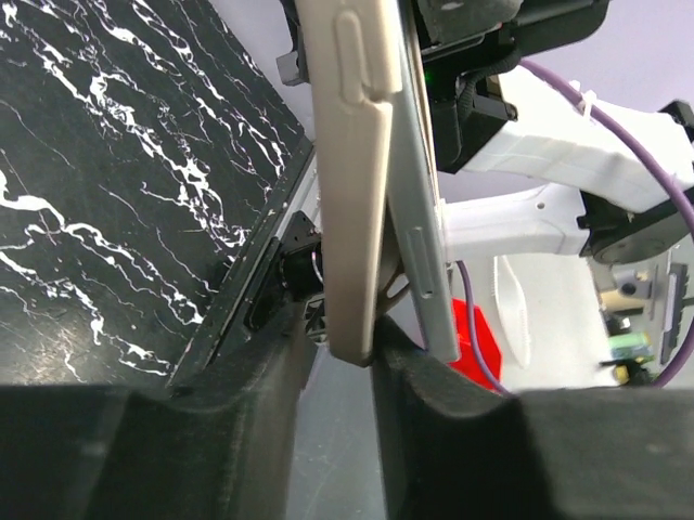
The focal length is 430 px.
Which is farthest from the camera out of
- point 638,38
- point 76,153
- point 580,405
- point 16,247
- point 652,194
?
point 638,38

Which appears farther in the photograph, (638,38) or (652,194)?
(638,38)

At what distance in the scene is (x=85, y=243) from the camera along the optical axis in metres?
0.344

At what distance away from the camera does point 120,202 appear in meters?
0.379

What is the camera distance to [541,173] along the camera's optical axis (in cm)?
30.8

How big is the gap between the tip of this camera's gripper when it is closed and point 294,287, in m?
0.366

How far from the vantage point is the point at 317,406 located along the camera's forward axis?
517 millimetres

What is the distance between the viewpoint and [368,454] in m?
0.573

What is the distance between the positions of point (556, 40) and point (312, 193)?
452 mm

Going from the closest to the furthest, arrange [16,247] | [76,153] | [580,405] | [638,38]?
[580,405]
[16,247]
[76,153]
[638,38]

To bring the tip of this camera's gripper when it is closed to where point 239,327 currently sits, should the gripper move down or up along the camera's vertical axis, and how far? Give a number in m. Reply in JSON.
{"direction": "down", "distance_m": 0.051}

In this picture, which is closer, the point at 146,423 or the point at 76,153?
the point at 146,423

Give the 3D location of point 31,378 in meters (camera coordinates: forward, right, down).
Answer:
(0.289, -0.212, 0.079)

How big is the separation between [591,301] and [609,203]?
8.064 ft

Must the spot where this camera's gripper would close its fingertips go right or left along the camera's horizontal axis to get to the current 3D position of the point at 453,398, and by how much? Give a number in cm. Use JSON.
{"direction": "right", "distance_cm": 2.1}

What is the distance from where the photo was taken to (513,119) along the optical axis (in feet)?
0.845

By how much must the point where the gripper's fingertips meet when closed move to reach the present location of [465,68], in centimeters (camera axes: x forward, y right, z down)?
(7.4, 6.9, -12.1)

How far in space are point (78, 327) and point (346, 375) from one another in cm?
35.0

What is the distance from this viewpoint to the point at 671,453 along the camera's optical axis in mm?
31

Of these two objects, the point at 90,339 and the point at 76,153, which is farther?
the point at 76,153

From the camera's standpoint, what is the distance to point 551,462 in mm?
31

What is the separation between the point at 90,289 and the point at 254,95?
0.362 meters

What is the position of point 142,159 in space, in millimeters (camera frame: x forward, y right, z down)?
(410, -191, -101)

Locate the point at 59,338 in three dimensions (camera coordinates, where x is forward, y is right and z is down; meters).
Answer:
(0.310, -0.206, 0.055)

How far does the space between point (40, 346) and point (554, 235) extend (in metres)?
0.430

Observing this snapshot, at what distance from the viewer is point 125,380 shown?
1.114ft

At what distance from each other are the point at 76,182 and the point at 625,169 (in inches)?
16.93
